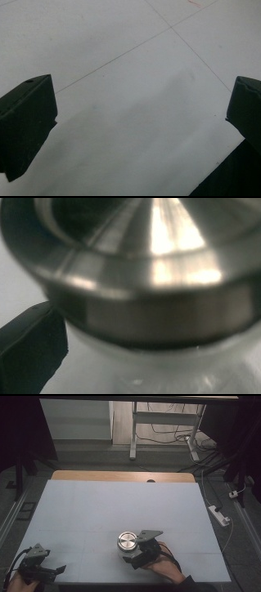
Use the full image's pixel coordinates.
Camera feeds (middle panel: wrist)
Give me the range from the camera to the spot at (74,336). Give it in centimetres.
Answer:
15.0 centimetres
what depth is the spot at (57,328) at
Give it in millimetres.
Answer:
84 millimetres
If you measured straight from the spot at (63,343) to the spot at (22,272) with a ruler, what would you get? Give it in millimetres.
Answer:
131 millimetres
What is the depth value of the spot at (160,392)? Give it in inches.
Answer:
4.8 inches
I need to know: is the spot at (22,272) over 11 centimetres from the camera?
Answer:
Yes
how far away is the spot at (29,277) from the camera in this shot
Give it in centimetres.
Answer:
19.0 centimetres
